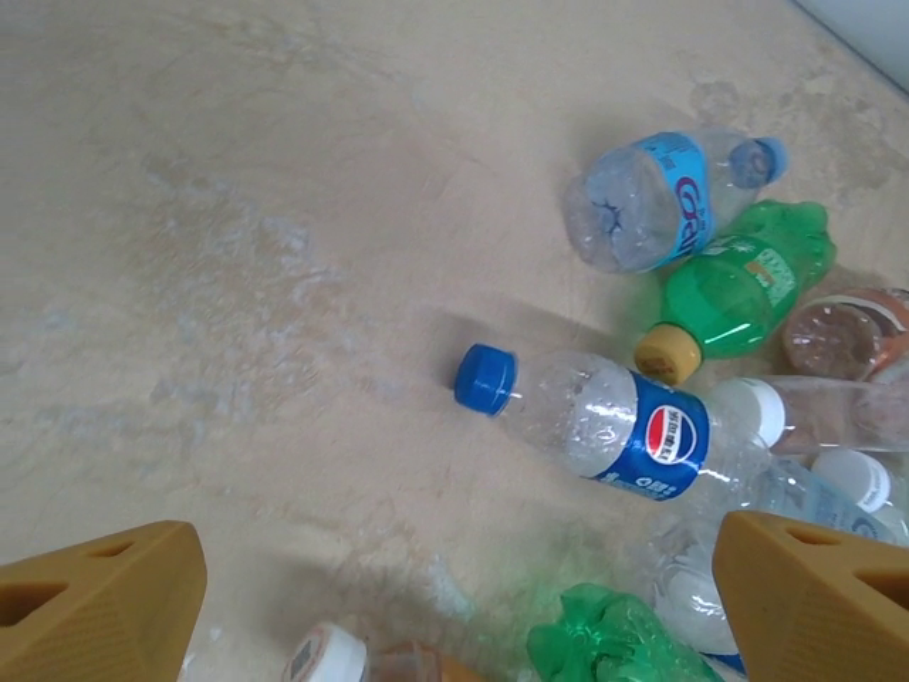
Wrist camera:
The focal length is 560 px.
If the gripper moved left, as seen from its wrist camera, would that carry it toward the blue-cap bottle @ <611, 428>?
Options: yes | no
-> no
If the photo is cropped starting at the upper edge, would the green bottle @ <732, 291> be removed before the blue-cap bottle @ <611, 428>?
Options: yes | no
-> yes
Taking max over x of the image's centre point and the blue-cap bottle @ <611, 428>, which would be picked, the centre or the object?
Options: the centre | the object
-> the object
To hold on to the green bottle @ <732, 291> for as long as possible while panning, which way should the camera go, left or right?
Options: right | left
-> right
